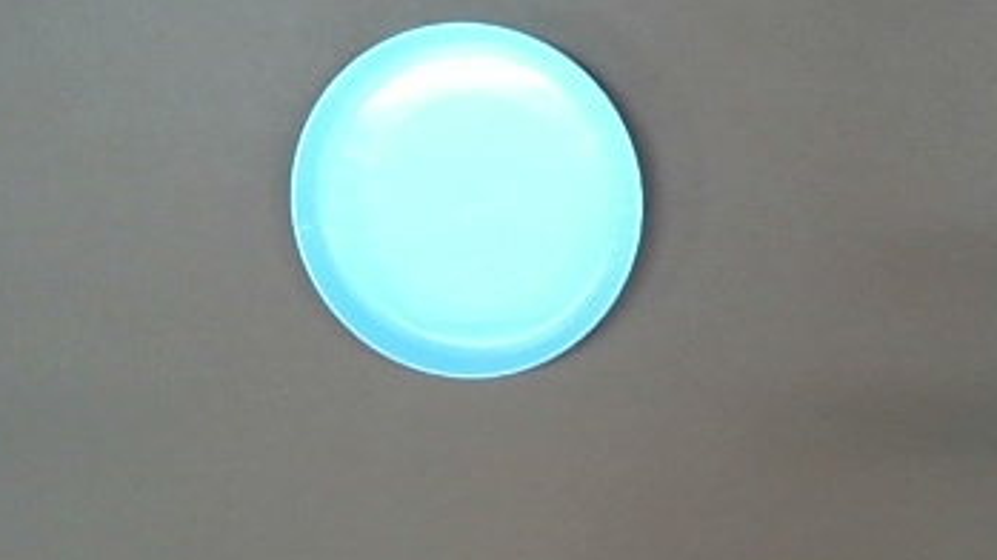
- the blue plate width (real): 18.3 cm
